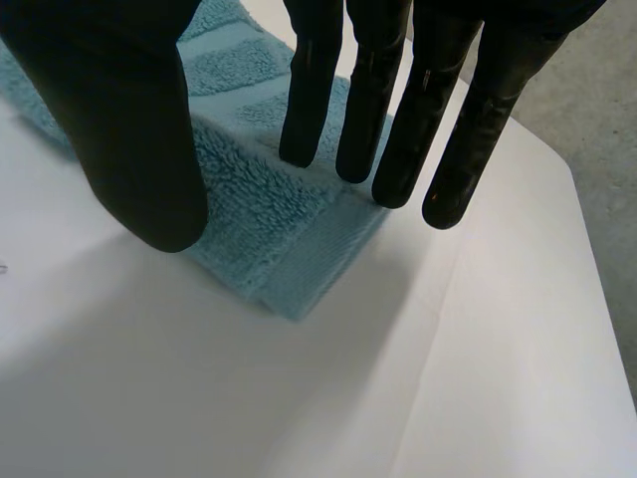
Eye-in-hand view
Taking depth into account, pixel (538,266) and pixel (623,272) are 50.5 cm apart.
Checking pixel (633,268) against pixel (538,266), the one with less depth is pixel (538,266).
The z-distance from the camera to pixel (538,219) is 34.5 cm.
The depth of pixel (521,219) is 31.9 cm.
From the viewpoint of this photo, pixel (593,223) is 62.8 cm away.
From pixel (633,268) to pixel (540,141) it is 26.7 cm.
